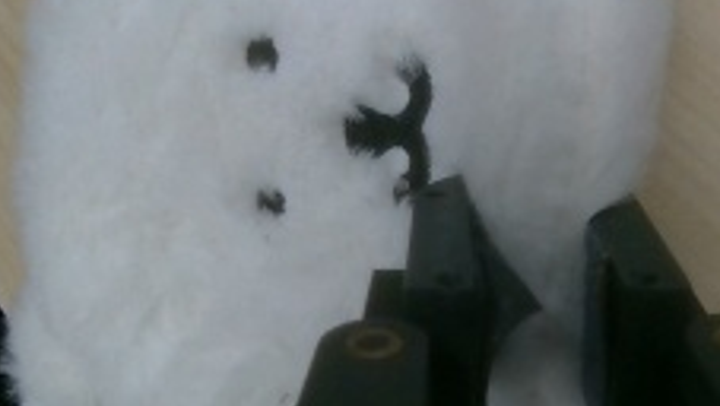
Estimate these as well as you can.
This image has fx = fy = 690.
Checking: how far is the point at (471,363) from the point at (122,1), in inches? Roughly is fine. 5 in.
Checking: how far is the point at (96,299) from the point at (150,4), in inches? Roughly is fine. 3 in.
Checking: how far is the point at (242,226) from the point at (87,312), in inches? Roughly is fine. 2 in.
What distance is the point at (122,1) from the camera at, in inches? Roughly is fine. 7 in.
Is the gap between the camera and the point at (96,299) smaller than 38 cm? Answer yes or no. Yes.
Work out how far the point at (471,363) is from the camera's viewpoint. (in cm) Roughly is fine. 8 cm.
